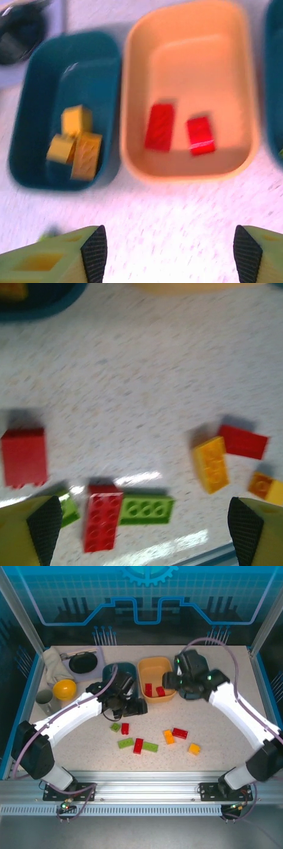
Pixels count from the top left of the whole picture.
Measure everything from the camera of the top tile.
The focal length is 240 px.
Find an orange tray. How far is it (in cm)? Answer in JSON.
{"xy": [184, 25], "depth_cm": 35.4}
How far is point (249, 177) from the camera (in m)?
0.313
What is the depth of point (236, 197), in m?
0.312
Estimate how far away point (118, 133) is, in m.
0.333
